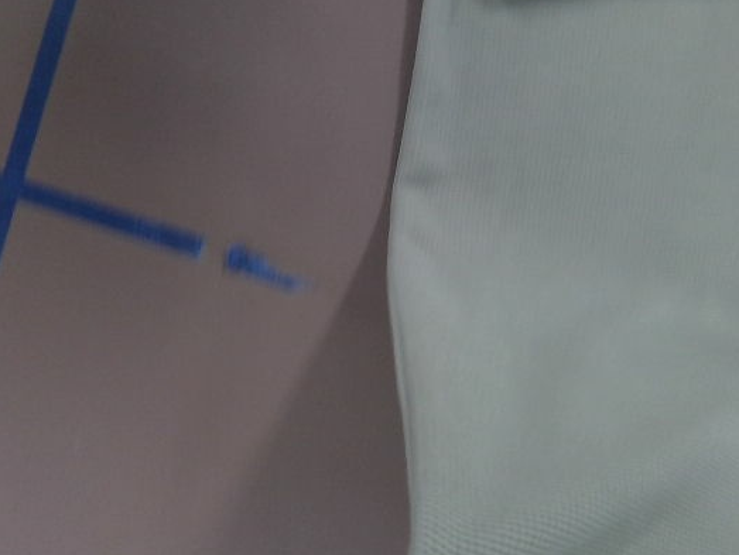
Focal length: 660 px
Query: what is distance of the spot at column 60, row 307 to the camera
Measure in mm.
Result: Maybe 303 mm.
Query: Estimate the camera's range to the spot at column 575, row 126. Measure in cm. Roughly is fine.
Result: About 30 cm from the camera.
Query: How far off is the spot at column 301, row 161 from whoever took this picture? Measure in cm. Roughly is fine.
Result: It's about 30 cm away.
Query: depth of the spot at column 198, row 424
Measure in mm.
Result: Close to 309 mm.
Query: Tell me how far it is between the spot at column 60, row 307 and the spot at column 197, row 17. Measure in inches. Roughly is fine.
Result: It comes to 6 in.
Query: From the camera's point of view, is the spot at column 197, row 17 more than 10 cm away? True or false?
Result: true
